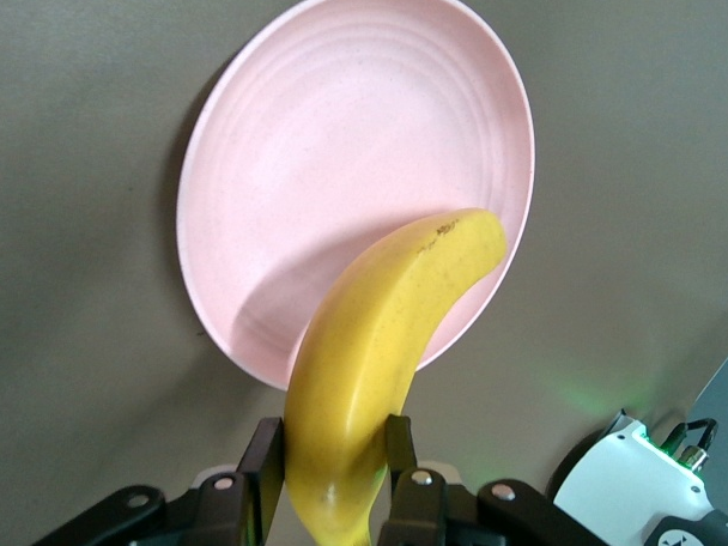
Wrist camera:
- Guess how far the pale pink plate at column 339, row 150 is from the lens. Answer in cm. Answer in JSON.
- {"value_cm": 21.1}
- Between the spot at pixel column 571, row 151 and the banana at column 374, row 368, how far is it? Answer in cm. Answer in JSON.
- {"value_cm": 23.8}
- Work out how far the banana at column 374, row 368 is from the camera's viewpoint. Answer in cm. Answer in JSON.
- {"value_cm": 14.5}
